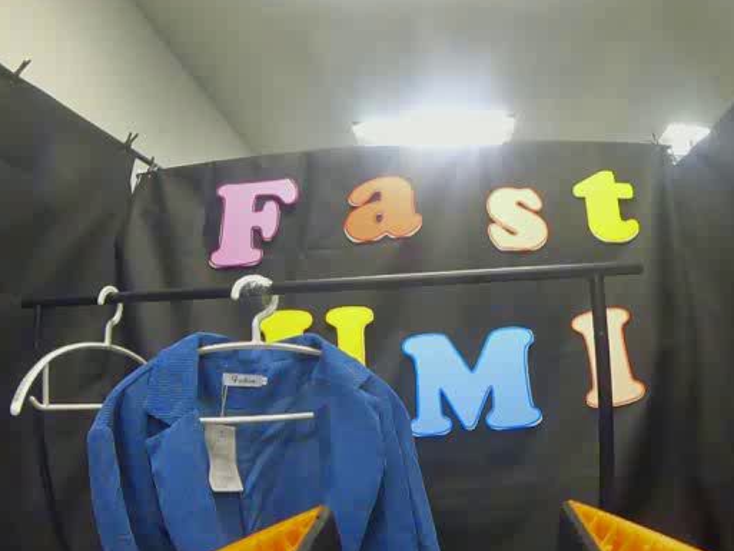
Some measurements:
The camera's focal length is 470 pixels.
**Distance between the surface at (435, 53) and the surface at (102, 140) please
Report lengths in meters. Tell me briefly.**
I get 1.92 meters.

**Distance between the surface at (284, 110) and the surface at (168, 304) please
Report lengths in meters. Tell me briefly.**
I get 2.14 meters.

**Distance between the surface at (668, 261) and the surface at (302, 192) please
Report lengths in meters. Tell me briefly.**
I get 1.13 meters.

**depth from camera for the surface at (435, 53)
Report lengths in meters. Tell me briefly.**
The surface at (435, 53) sits about 2.39 meters away.

**Determine whether the surface at (302, 192) or the surface at (668, 261) is closer to the camera. Tell me briefly.**
I'd say the surface at (668, 261).

